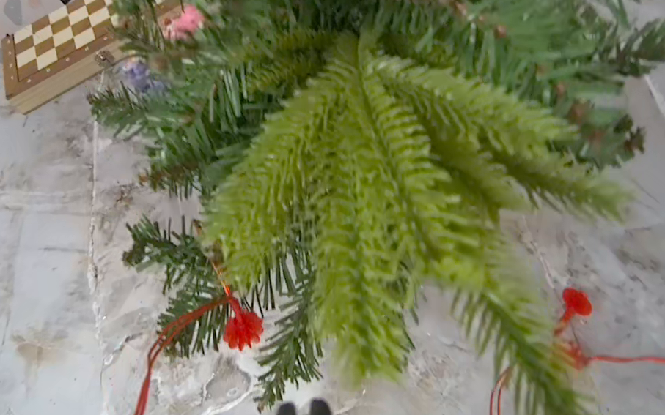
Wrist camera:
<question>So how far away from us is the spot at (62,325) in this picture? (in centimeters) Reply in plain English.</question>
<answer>43.6 cm.</answer>
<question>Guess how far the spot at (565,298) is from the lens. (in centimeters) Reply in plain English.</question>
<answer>Estimated at 36.8 cm.</answer>
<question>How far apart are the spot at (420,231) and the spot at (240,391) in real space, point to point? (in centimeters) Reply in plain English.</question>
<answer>My estimate is 31.0 cm.</answer>
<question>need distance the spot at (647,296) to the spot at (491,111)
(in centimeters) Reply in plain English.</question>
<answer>Looks like 28.9 cm.</answer>
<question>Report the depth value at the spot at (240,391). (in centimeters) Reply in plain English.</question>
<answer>The spot at (240,391) sits about 38.3 cm away.</answer>
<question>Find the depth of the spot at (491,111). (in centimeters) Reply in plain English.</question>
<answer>Its depth is about 13.9 cm.</answer>
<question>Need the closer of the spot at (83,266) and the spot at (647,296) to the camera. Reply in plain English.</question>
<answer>That's the spot at (647,296).</answer>
